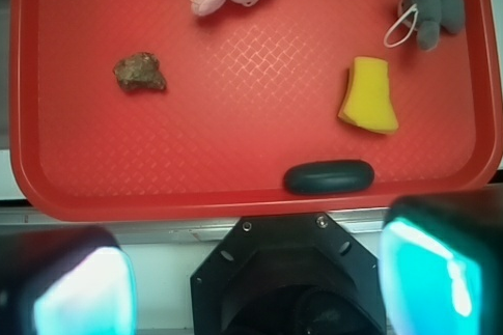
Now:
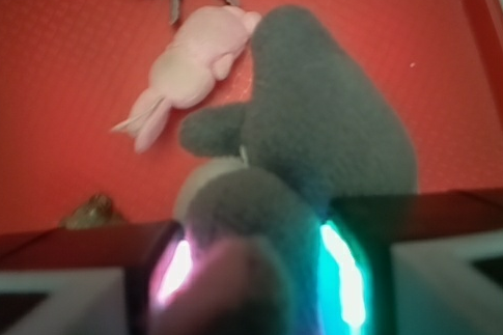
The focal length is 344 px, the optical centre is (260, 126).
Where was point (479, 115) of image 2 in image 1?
[456, 83]
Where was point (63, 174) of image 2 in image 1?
[127, 35]
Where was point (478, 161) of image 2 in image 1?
[447, 118]
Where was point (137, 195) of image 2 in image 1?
[178, 65]
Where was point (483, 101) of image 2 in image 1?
[462, 74]
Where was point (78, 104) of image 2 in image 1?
out of view
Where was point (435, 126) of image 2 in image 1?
[418, 80]
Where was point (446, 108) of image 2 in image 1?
[431, 70]
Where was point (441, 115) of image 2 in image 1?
[425, 74]
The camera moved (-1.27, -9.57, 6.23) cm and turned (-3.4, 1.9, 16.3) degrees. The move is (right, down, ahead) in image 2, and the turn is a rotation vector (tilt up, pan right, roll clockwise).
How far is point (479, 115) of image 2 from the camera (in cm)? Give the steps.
Same point in image 1: (456, 83)
Lens distortion: too large to triangulate
Estimated depth ≈ 24.3 cm
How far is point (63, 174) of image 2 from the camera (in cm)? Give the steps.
Same point in image 1: (127, 35)
Lens distortion: small
Without the rotation = (127, 35) rotated by (3.4, -1.9, -16.3) degrees = (88, 56)
Parallax in y = 56 - 174 = -118 px
Pixels from centre = 56 - 126 = -70 px
Depth = (focal length · move down - pixels from centre · move ahead) / parallax = (344 · (-9.57) - (-70) · 6.23) / (-118) = (-3292.08 - (-436.1)) / (-118) = -2855.98 / (-118) = 24.2 cm
